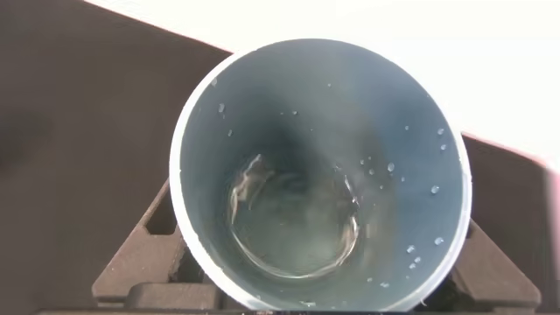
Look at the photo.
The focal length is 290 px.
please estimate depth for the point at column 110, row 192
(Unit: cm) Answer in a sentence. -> The camera is separated from the point at column 110, row 192 by 33.8 cm.
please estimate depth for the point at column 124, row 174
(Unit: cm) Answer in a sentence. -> The camera is separated from the point at column 124, row 174 by 34.9 cm.
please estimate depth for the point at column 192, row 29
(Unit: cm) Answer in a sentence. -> The camera is separated from the point at column 192, row 29 by 45.0 cm.
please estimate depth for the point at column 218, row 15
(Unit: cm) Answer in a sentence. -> The camera is separated from the point at column 218, row 15 by 45.1 cm.
